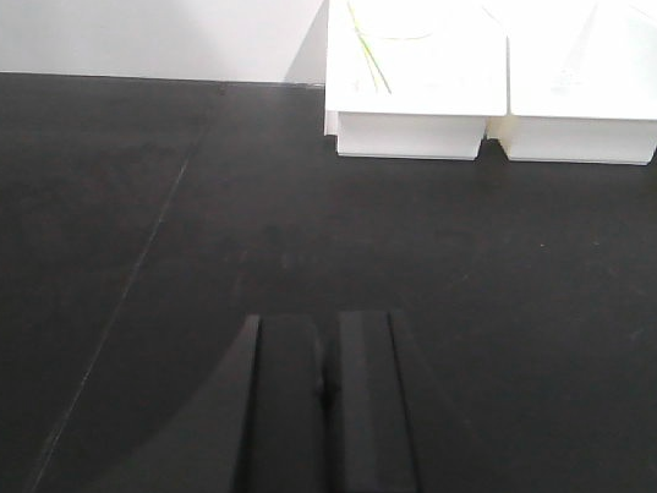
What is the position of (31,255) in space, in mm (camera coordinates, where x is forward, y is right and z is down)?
(417, -204, 6)

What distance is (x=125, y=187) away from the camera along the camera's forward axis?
498 mm

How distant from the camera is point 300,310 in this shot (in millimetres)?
377

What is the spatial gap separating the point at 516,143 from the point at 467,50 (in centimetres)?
9.4

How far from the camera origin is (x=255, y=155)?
55.3cm

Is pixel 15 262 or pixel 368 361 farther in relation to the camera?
pixel 15 262

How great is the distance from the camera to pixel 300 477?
3.07 inches

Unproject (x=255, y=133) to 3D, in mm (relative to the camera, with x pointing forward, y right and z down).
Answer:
(596, -73, -112)

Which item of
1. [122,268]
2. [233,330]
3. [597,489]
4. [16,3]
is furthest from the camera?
[16,3]

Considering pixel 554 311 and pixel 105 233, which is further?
pixel 105 233

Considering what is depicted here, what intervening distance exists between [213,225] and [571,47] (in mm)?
483

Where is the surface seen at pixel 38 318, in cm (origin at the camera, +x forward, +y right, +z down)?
(36.4, -17.3, 4.3)

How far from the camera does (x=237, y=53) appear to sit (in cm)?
71.0

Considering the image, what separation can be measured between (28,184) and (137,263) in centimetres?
16.0

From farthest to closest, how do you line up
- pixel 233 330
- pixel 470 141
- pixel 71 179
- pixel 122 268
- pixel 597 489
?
pixel 470 141
pixel 71 179
pixel 122 268
pixel 233 330
pixel 597 489

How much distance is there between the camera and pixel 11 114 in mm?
617

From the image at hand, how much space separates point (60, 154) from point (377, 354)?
20.60 inches

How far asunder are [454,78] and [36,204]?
0.377 meters

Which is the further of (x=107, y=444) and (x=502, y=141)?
(x=502, y=141)

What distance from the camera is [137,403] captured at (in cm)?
31.4

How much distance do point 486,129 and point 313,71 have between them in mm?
237

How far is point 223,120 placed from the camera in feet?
2.036

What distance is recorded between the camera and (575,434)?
1.009ft
